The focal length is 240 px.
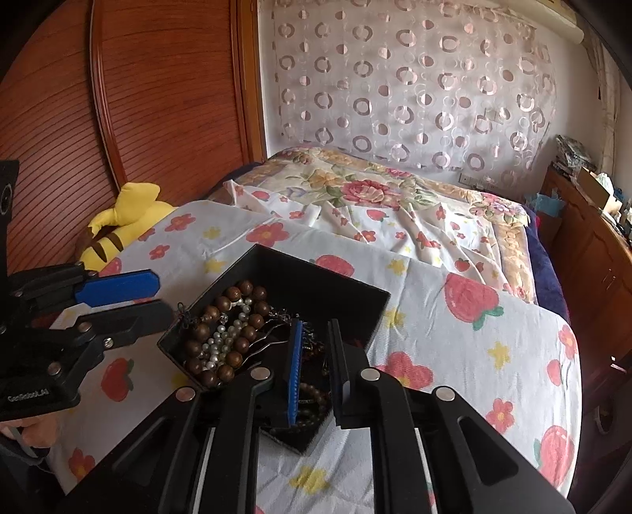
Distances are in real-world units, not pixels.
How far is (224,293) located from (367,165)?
1.194 m

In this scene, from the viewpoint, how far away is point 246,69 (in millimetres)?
894

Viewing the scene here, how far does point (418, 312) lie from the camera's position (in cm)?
22.9

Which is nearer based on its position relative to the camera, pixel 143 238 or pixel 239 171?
pixel 143 238

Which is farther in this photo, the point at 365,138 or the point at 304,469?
the point at 365,138

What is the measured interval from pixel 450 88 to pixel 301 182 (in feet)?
4.515

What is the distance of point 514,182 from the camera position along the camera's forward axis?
135.8 cm

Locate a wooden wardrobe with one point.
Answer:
(119, 119)

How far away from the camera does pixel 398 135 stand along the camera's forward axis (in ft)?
5.279

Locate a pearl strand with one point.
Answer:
(221, 340)

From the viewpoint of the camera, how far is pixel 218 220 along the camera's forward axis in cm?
35.8

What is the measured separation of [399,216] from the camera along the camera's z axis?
83.3cm

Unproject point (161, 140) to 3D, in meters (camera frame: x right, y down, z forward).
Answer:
(-0.576, -0.475, 0.688)

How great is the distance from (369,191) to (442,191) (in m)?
0.380

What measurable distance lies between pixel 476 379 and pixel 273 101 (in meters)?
2.303

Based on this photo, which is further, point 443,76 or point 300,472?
point 443,76

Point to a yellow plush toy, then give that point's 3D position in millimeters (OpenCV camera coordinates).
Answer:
(123, 222), at (-526, -123, 507)

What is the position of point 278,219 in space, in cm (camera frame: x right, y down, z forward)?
(-5.4, -7.0, 35.0)

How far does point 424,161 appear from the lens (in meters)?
1.660

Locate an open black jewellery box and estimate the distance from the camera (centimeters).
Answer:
(316, 289), 20.3 centimeters

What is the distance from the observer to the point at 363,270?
27.3 cm
